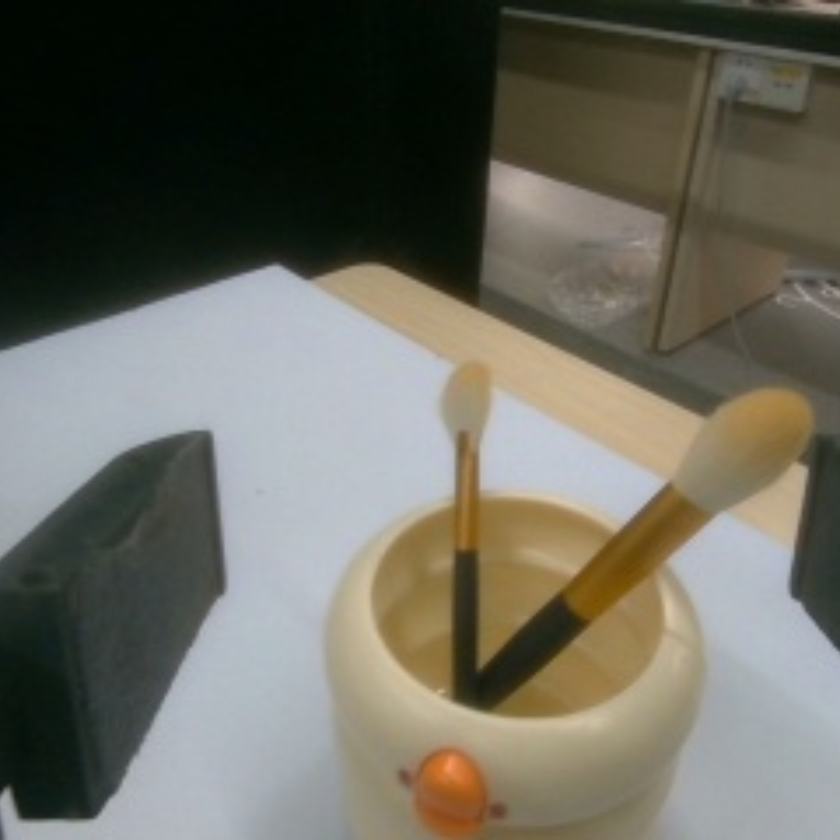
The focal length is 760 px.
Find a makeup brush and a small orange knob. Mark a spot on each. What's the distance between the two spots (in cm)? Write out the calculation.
Makeup brush: pixel (754, 435), depth: about 18.5 cm
Small orange knob: pixel (449, 796), depth: about 16.8 cm
Offset in the image plane: about 10.9 cm
Depth offset = 18.5 - 16.8 = 1.7 cm
Straight-line distance = sqrt(offset in the image plane^2 + depth offset^2) = sqrt(10.9^2 + 1.7^2) = 11.0 cm
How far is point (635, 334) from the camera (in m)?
2.181
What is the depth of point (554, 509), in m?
0.238
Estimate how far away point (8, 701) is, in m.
0.064
